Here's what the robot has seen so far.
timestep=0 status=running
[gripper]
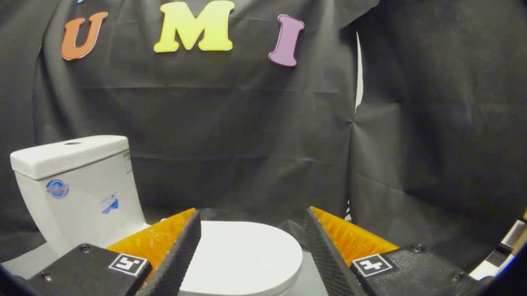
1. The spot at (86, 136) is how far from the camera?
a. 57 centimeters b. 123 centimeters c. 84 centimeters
c
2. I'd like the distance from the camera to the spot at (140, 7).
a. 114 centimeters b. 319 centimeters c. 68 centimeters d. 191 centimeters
c
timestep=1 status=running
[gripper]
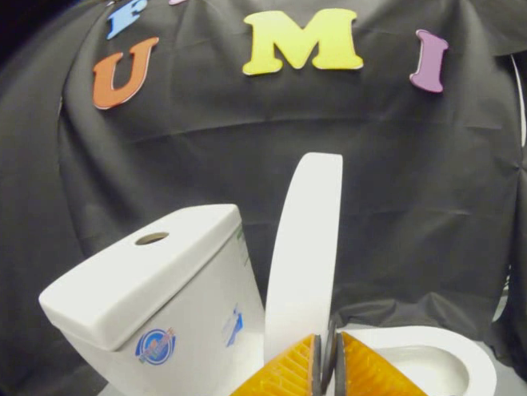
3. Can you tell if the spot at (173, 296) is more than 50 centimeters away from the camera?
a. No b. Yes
a
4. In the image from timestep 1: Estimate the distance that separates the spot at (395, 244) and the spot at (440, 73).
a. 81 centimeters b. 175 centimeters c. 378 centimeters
a
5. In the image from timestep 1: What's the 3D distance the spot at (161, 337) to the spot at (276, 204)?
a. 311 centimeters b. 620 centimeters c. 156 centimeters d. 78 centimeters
d
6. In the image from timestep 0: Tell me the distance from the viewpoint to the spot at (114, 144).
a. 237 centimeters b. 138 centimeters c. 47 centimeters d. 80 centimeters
c
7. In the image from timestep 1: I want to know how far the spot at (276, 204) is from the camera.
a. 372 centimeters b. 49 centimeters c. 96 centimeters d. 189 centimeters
c
